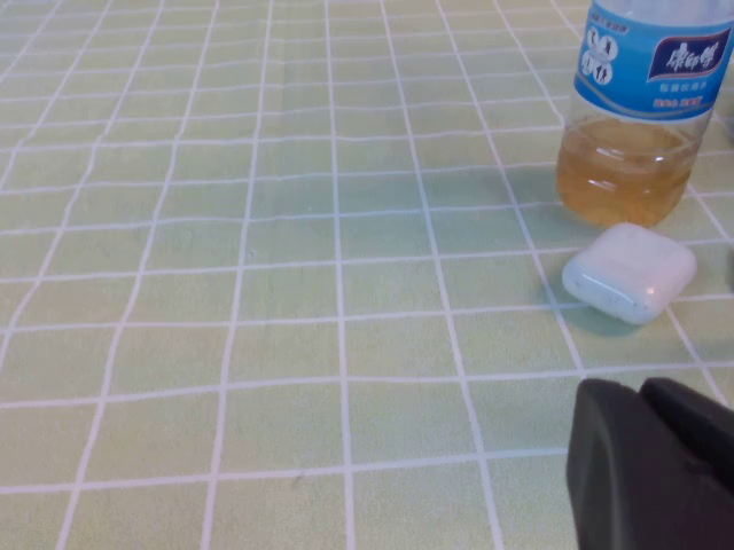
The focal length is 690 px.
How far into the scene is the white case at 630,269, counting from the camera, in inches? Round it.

12 in or so.

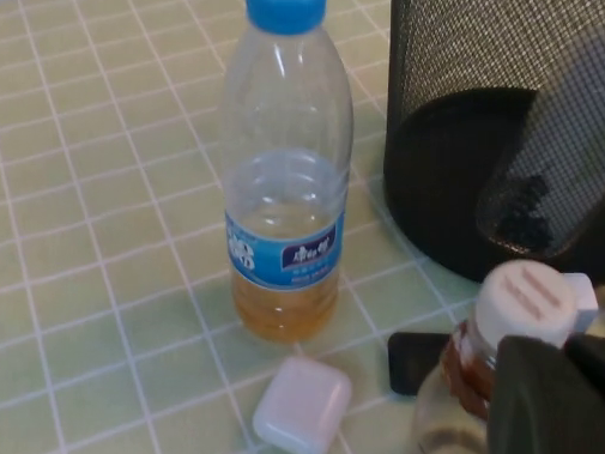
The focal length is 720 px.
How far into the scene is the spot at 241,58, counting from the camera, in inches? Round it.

12 in or so.

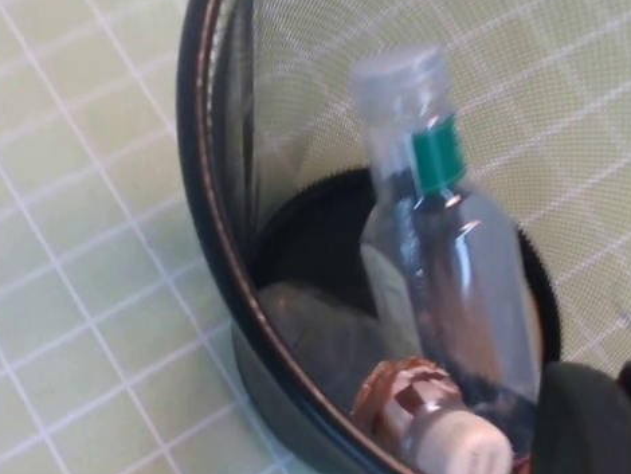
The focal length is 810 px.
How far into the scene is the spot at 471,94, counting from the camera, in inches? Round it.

20 in or so.

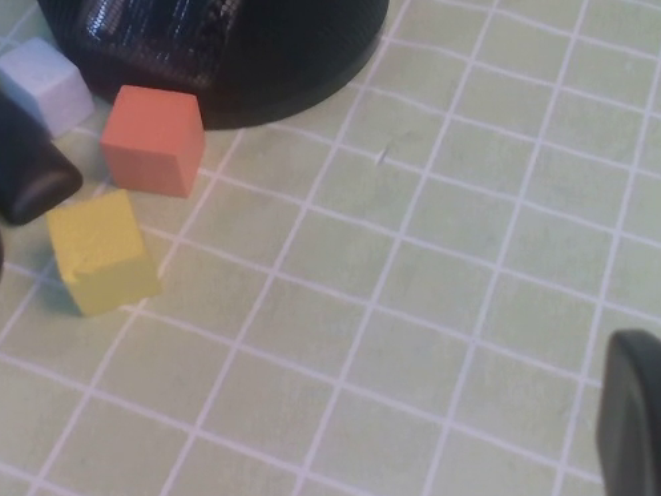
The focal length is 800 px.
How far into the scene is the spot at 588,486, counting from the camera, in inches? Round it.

12 in or so.

